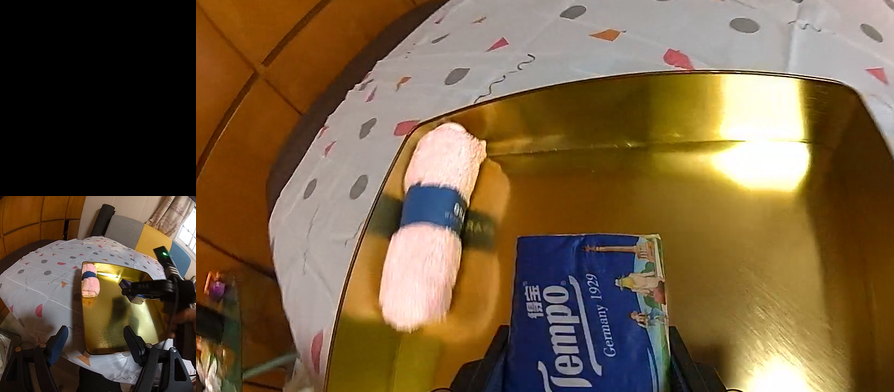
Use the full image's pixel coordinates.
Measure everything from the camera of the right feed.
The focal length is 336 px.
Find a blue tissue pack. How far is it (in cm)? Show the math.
Position in the image: (586, 339)
Opposite edges: (507, 342), (667, 339)
Apparent span = sqrt((667 - 507)^2 + (342 - 339)^2) = 160 px
Actual span: about 4.8 cm
Depth = focal length * actual span / apparent span = 336 * 4.8 / 160 = 10.1 cm
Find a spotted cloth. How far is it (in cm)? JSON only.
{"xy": [698, 13], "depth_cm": 24.6}
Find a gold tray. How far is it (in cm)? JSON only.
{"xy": [834, 301], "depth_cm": 13.1}
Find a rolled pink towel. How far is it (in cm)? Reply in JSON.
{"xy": [432, 235], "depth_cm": 16.5}
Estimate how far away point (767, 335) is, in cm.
13.6
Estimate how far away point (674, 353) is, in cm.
9.8
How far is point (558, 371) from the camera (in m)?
0.092
